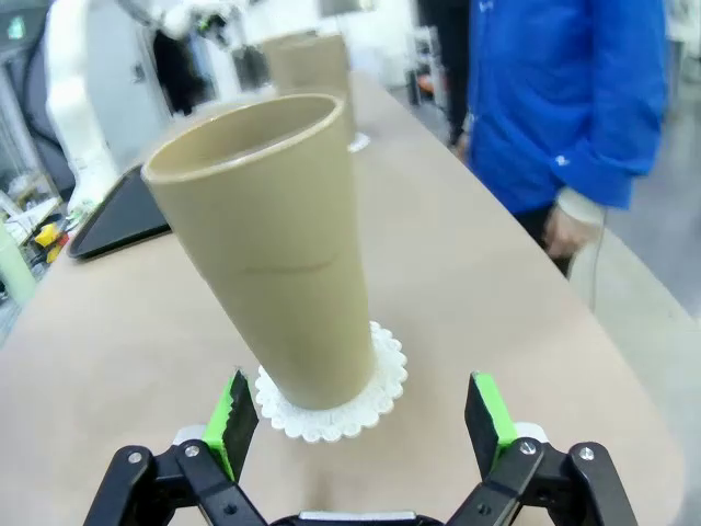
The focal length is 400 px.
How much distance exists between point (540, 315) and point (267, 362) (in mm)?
181

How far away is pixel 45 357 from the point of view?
0.322 metres

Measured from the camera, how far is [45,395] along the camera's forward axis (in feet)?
0.923

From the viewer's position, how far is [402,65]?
4.216 m

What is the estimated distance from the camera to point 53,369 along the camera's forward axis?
30.6 centimetres

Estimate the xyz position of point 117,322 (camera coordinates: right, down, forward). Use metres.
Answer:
(-0.228, 0.049, 0.341)

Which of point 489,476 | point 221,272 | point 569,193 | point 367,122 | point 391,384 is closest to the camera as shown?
point 489,476

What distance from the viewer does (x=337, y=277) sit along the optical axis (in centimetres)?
17.3

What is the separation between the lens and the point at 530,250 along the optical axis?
0.305 meters

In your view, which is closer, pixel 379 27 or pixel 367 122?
pixel 367 122

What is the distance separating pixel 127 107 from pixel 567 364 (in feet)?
15.461

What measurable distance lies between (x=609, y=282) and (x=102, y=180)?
1.733 metres

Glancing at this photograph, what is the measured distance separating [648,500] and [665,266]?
64.54 inches

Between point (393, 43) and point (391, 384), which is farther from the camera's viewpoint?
point (393, 43)

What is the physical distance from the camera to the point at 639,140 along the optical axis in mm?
422

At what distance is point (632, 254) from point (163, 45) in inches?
157.57

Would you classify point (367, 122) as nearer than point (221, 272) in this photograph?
No

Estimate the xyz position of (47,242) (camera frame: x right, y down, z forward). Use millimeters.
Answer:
(-792, -76, 823)

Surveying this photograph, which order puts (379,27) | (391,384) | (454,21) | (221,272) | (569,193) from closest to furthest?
(221,272) → (391,384) → (569,193) → (454,21) → (379,27)

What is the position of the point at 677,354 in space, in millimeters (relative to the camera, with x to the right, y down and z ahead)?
(1096, 279, 1004)

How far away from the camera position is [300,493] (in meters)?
0.193

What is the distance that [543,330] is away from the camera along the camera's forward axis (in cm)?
24.2

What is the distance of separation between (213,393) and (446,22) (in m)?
2.434
